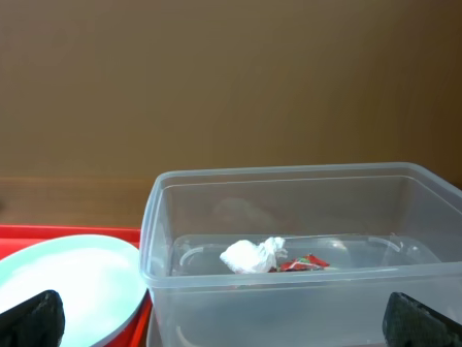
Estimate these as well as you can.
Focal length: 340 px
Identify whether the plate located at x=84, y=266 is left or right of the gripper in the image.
left
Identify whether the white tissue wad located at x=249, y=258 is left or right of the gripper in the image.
right
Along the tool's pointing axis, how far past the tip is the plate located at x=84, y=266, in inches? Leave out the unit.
9.4
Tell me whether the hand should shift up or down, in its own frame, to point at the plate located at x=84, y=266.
down
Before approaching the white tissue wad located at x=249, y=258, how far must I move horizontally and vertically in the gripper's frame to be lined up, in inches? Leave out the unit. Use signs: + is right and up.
[1.0, -6.0]
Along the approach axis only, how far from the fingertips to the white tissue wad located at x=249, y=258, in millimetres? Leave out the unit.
225
